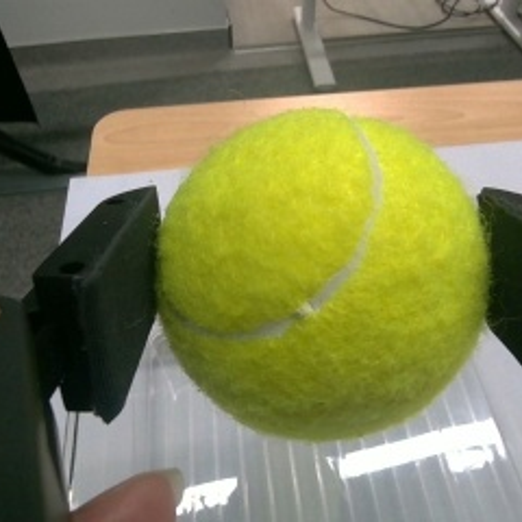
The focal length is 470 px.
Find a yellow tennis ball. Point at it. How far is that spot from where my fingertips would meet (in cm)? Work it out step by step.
Where the fingertips would meet: pixel (307, 240), depth ~ 10.8 cm
Yellow tennis ball: pixel (320, 270), depth ~ 8.1 cm
Ahead = object depth - fingertip depth = 8.1 - 10.8 = -2.7 cm
Right of the fingertips ~ 0.1 cm
Down from the fingertips ~ 0.6 cm
Straight-line distance = sqrt(ahead**2 + right**2 + down**2) = sqrt((-2.7)**2 + 0.1**2 + 0.6**2) = 2.8 cm
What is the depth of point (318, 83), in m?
1.50
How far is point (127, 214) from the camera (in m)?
0.09
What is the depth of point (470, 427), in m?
0.21
